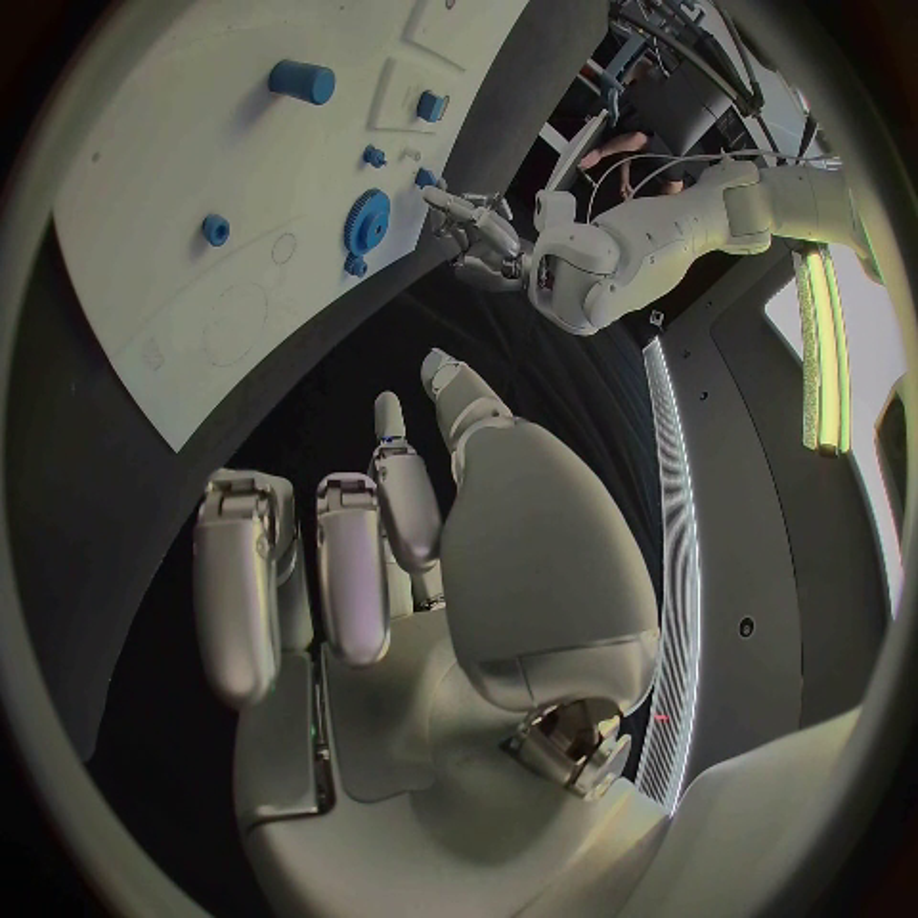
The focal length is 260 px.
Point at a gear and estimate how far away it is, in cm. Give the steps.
Pixel: (366, 218)
Endpoints: (352, 253), (383, 191)
Apparent span = √((383 − 352)² + (253 − 191)²) = 69 px
True span ≈ 6.0 cm
Distance = focal length × true span / apparent span = 260 × 6.0 / 69 = 22.6 cm
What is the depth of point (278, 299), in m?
0.19
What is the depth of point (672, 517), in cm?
123.8
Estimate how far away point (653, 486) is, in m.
1.32
